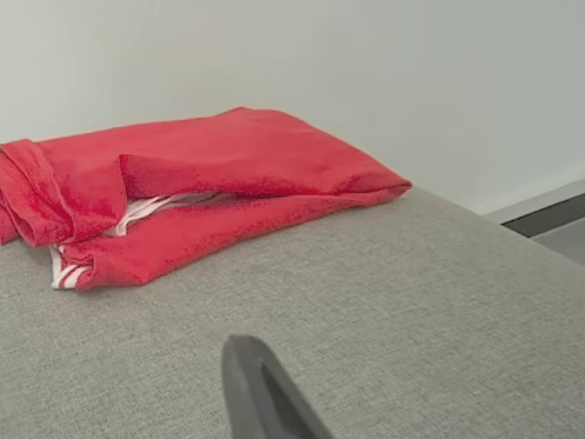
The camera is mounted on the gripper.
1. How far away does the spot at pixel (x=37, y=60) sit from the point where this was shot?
605 mm.
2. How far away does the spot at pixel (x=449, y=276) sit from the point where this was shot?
330 mm.
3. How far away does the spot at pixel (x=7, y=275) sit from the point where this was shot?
331 mm.
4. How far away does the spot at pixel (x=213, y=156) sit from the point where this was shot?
374 mm.
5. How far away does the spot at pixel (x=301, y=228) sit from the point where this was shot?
370 mm.
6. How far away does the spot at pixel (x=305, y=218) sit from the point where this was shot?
375 mm.
